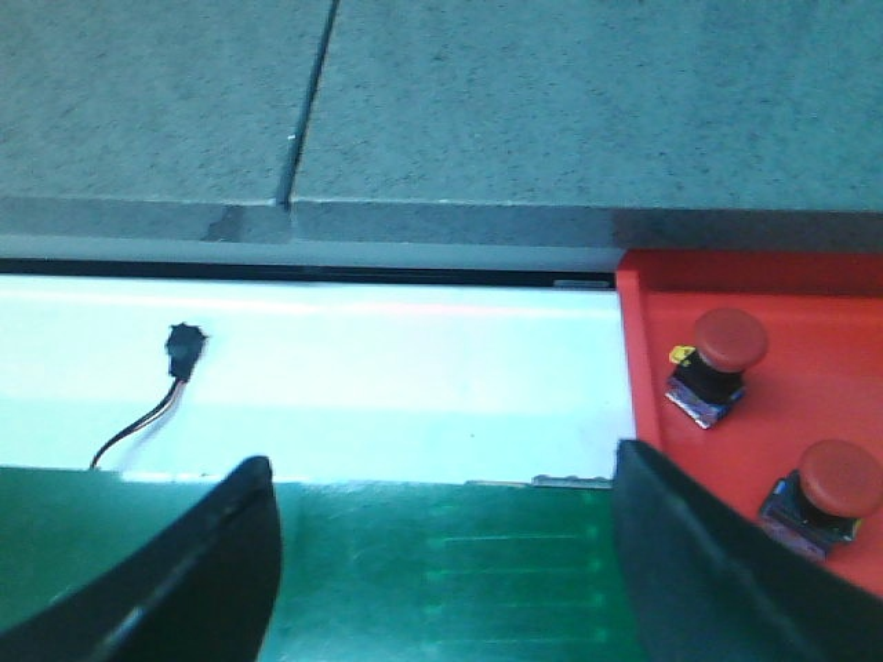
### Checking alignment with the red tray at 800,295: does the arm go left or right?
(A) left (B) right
(B) right

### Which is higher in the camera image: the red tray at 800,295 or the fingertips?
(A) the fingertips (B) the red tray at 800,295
(B) the red tray at 800,295

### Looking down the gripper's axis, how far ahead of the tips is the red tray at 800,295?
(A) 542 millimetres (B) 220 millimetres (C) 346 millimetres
(C) 346 millimetres

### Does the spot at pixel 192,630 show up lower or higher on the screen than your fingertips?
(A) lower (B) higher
(A) lower

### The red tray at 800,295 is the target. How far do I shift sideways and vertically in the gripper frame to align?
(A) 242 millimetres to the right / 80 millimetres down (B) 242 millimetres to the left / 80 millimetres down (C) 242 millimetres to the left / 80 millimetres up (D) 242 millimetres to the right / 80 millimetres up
(A) 242 millimetres to the right / 80 millimetres down

